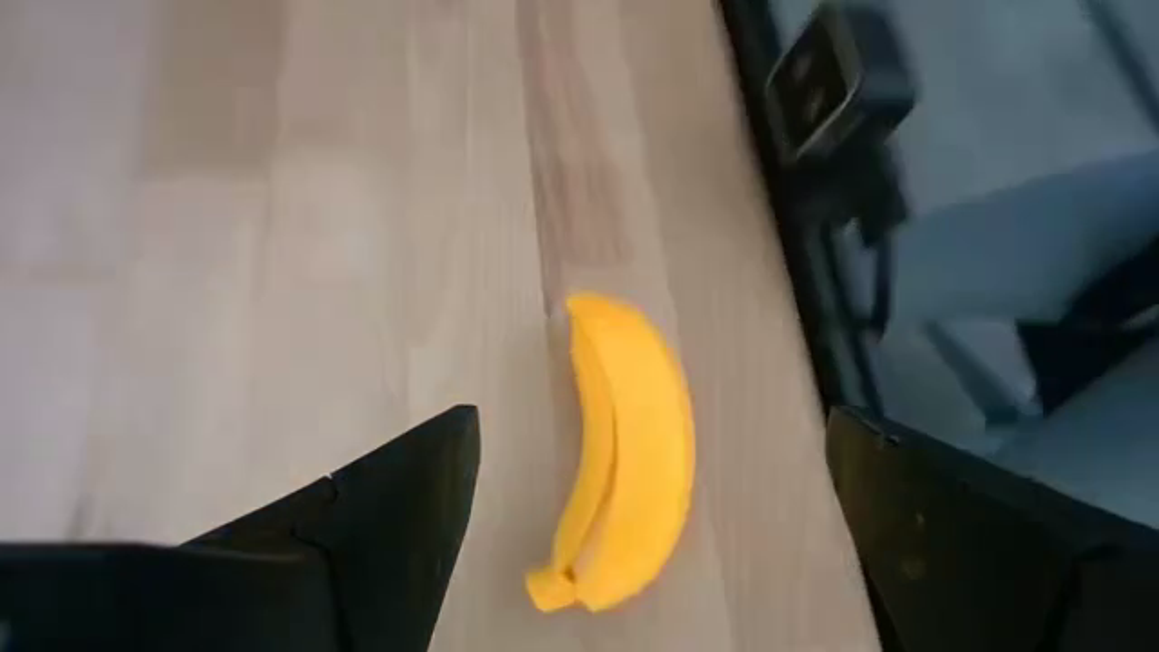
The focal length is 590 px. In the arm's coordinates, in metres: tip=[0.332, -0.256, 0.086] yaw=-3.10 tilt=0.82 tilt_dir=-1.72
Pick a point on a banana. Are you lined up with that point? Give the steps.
Banana: at (622, 522)
Spot straight below the gripper: (589, 486)
Offset right in the picture ≈ 0.007 m
Offset up in the picture ≈ -0.010 m
Picture right, in the arm's axes = (cos(yaw), sin(yaw)) = (cos(-3.10), sin(-3.10)) = (-0.999, -0.042)
Picture up, in the arm's axes = (-sin(yaw), cos(yaw)) = (0.042, -0.999)
Move = offset right · picture right + offset up · picture up = 0.007 · (-0.999, -0.042) + (-0.010) · (0.042, -0.999) = (-0.007, 0.010) m
Goal = tip + move = (0.332, -0.256) + (-0.007, 0.010) = (0.325, -0.246) m
Length of the move = √((-0.007)² + 0.010²) = 0.012 m
Lined up (within 0.02 m)? 0.012 < 0.02, so yes
